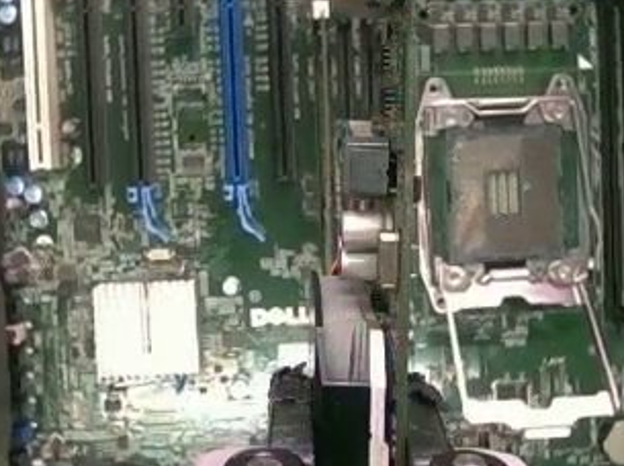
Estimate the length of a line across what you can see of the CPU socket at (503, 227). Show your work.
True size ≈ 8.7 cm
Opposite edges: (501, 99), (505, 299)
Apparent size = sqrt((505 - 501)^2 + (299 - 99)^2) = 200 px
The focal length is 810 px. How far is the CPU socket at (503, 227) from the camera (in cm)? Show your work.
Distance from the camera = focal length * true size / apparent size = 810 * 8.7 / 200 = 35.2 cm
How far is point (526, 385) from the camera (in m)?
0.358
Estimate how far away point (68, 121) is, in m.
0.343
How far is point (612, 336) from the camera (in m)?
0.357
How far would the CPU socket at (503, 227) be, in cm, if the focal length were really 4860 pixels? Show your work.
Distance from the camera = focal length * true size / apparent size = 4860 * 8.7 / 200 = 211.4 cm
